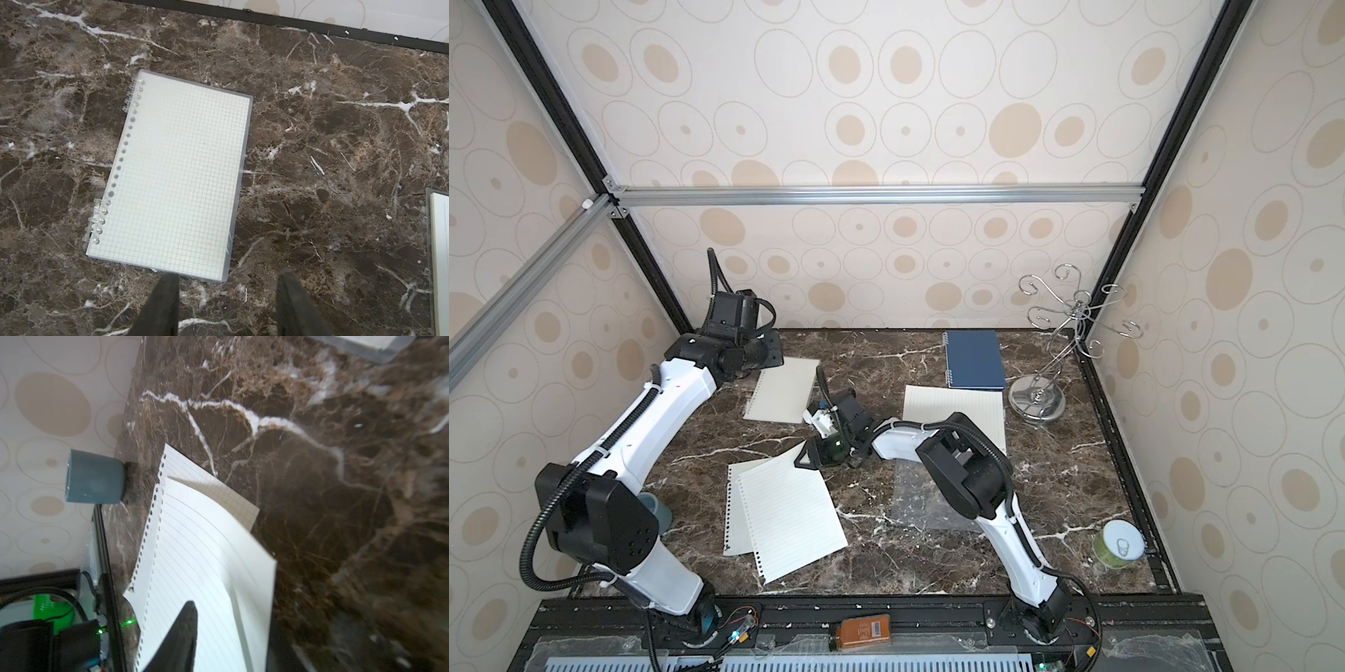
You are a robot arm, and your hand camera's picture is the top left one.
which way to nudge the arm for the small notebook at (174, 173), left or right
The small notebook at (174, 173)? left.

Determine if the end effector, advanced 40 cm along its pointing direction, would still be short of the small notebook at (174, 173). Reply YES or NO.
NO.

